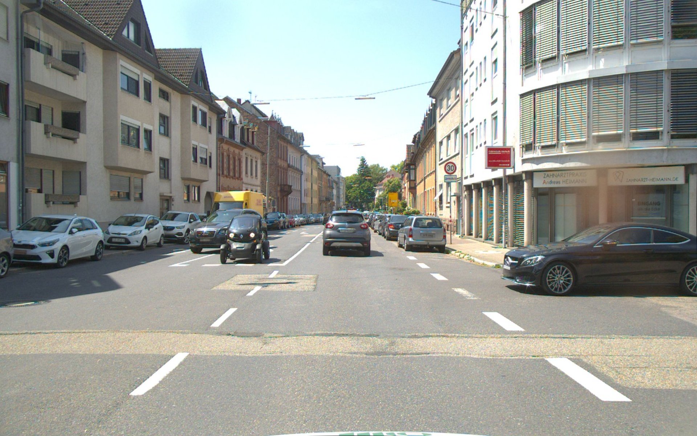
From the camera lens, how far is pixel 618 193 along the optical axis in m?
19.7

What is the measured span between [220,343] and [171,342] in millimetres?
571

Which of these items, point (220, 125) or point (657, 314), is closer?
point (657, 314)

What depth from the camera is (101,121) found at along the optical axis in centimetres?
2995

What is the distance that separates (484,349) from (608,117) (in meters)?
13.3

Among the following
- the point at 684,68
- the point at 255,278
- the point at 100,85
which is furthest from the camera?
the point at 100,85

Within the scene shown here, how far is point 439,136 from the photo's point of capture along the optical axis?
142 ft

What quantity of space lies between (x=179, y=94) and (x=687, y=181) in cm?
3354

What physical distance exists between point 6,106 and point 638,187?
23.7m

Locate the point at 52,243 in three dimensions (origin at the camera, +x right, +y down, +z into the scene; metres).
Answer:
(-8.60, 0.78, 16.70)

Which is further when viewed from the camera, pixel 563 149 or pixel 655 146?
pixel 563 149

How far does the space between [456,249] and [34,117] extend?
1966 centimetres

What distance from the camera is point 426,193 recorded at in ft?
181

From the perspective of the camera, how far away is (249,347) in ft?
22.2

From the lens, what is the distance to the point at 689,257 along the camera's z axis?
38.3ft

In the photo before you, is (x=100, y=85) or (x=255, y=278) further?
(x=100, y=85)

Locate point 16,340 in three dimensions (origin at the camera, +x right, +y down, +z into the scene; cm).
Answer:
(-405, 145, 705)

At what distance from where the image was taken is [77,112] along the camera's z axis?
28337 mm

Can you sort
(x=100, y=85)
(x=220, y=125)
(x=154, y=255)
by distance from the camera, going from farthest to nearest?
(x=220, y=125) > (x=100, y=85) > (x=154, y=255)

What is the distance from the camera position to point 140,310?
29.7ft

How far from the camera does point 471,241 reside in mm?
29073

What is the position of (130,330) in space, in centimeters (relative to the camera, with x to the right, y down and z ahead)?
(-289, 143, 759)

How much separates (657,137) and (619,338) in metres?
13.3
